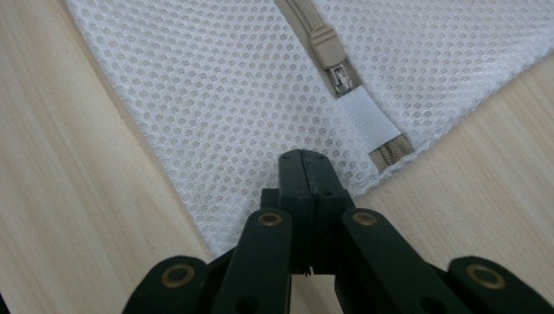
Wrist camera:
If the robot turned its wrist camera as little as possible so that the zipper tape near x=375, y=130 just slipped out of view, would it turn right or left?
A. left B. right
A
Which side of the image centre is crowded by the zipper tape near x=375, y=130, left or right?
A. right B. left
A
